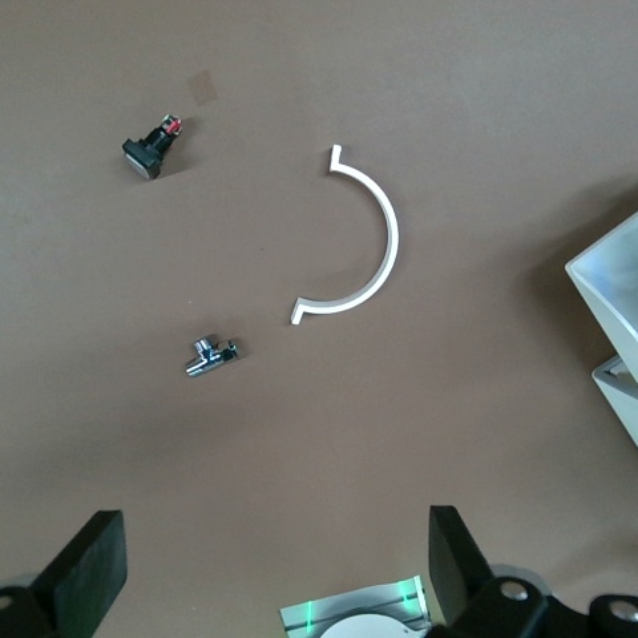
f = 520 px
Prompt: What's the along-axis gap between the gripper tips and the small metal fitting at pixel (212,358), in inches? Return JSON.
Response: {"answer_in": 16.3}

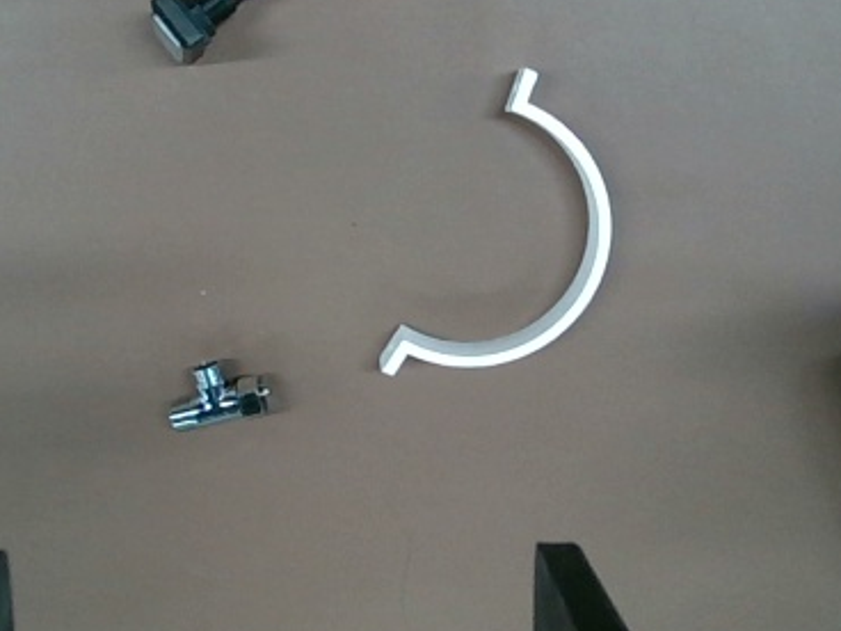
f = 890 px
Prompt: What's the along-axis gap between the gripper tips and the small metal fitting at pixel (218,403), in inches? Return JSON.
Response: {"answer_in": 14.3}

